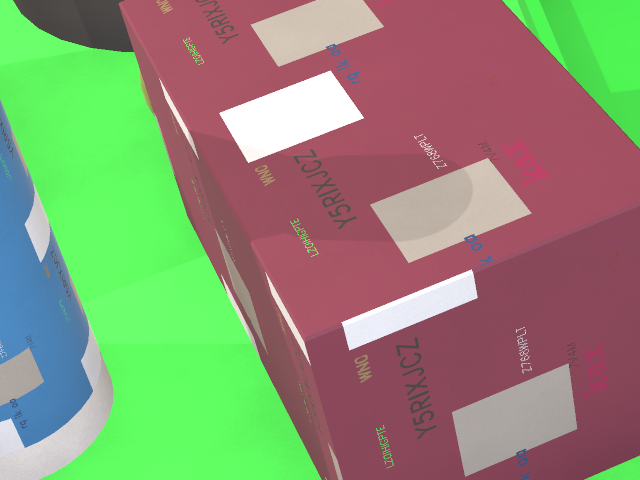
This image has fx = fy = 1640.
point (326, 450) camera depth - 44.7 cm.
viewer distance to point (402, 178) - 44.0 cm.
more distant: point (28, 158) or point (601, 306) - Point (28, 158).
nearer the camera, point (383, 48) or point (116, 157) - Point (383, 48).
